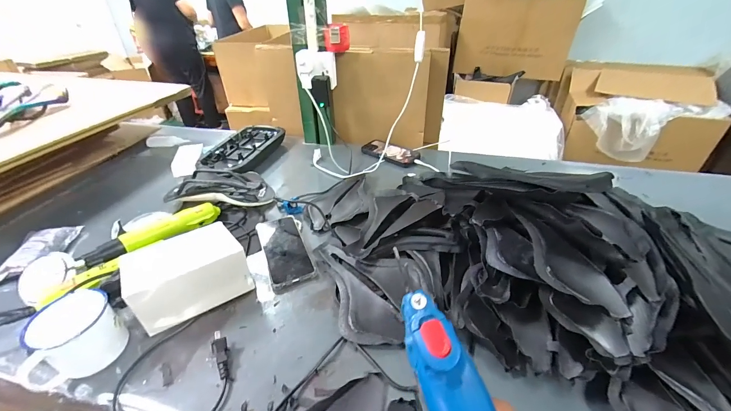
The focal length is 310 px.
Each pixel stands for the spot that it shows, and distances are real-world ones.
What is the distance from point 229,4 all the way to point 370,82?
214.4 centimetres

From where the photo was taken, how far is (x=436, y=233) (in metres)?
0.569

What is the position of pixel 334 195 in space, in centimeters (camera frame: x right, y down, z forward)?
(-7.2, -2.3, 72.3)

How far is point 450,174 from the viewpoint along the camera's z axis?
0.563 meters

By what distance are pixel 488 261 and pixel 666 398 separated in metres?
0.245

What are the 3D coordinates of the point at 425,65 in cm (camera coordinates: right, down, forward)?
(16.0, -37.0, 83.3)

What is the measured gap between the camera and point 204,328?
47.2cm

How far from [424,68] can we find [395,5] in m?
1.984

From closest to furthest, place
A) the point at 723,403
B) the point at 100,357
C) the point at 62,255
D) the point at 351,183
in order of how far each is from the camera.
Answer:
the point at 723,403 → the point at 100,357 → the point at 62,255 → the point at 351,183

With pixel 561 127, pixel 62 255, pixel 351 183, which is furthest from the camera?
pixel 561 127

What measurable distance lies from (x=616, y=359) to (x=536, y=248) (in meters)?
0.148

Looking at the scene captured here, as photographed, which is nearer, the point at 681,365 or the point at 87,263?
the point at 681,365

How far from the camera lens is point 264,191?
748 millimetres

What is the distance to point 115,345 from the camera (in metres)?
0.440

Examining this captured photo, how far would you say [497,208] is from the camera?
0.492 meters

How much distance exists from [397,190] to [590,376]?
1.517 feet

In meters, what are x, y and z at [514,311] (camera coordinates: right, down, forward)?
(0.199, 0.142, 0.420)

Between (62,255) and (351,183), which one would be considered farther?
(351,183)

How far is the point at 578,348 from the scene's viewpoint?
383 mm

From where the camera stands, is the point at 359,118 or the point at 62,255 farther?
the point at 359,118

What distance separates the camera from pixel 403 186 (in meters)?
0.760

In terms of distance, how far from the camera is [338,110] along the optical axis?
0.971 meters

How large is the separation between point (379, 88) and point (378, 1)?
73.62 inches
